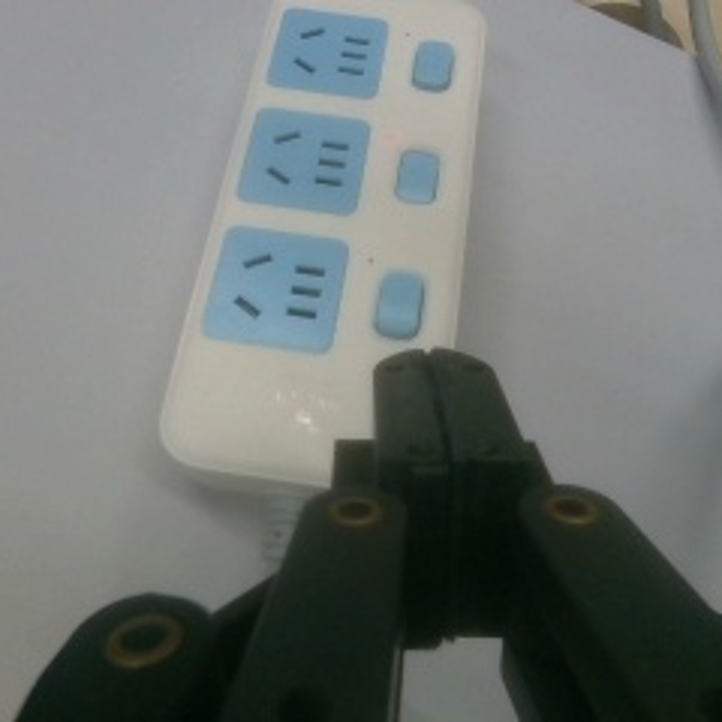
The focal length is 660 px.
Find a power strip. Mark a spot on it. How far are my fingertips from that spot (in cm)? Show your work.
Where the fingertips would meet: at (420, 399), depth ≈ 11.2 cm
Power strip: at (332, 263), depth ≈ 17.7 cm
Forward = object depth - fingertip depth = 17.7 - 11.2 = 6.5 cm
Right of the fingertips ≈ -1.9 cm
Down from the fingertips ≈ -3.3 cm
Straight-line distance = sqrt(forward^2 + right^2 + down^2) = sqrt(6.5^2 + (-1.9)^2 + (-3.3)^2) = 7.5 cm
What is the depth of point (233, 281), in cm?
17.4
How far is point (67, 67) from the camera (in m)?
0.236
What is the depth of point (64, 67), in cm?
23.6
